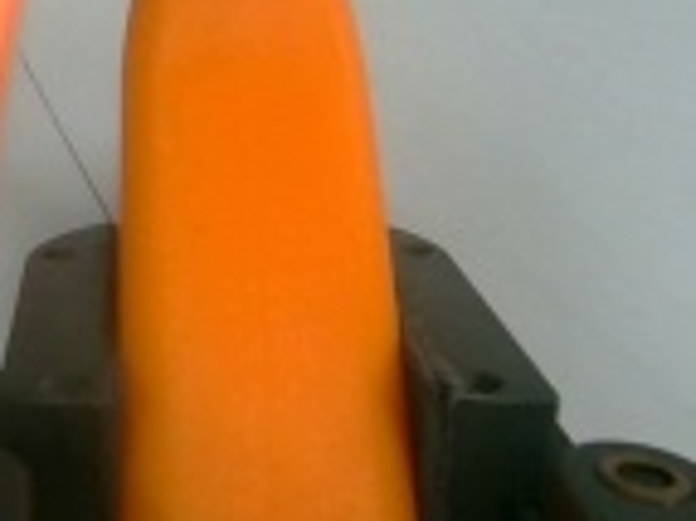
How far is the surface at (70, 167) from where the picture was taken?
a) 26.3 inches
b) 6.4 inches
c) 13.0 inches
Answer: b) 6.4 inches
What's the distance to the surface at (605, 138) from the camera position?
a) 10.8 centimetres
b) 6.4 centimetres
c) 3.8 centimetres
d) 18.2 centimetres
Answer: d) 18.2 centimetres
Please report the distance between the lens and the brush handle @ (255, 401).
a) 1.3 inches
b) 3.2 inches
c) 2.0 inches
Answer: b) 3.2 inches
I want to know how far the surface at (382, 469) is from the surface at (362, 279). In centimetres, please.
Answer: 1.6 centimetres
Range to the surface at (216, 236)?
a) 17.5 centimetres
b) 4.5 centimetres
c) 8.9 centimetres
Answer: c) 8.9 centimetres
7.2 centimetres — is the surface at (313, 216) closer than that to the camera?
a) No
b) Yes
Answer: a) No
